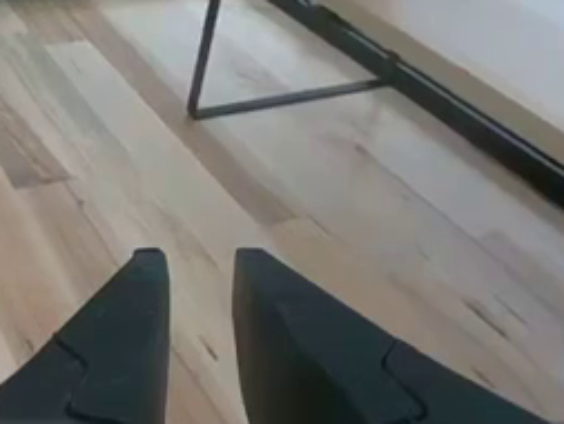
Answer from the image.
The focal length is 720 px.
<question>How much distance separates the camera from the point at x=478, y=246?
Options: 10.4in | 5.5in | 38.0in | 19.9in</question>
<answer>19.9in</answer>
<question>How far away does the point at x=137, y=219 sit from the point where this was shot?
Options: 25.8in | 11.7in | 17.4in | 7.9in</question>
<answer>17.4in</answer>
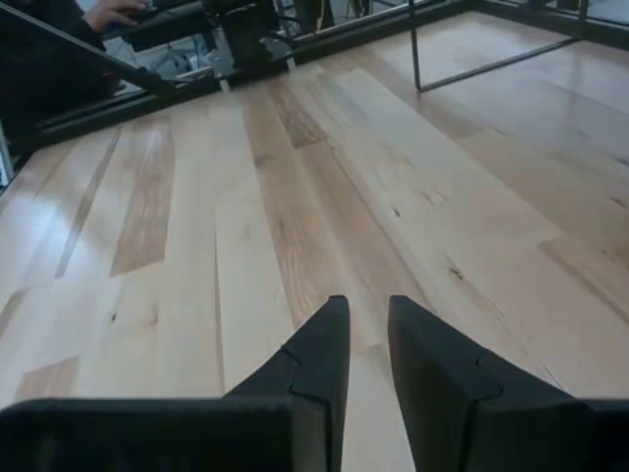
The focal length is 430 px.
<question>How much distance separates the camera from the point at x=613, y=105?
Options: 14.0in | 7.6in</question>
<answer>14.0in</answer>
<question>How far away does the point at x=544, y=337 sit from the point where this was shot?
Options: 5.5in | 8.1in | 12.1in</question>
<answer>8.1in</answer>
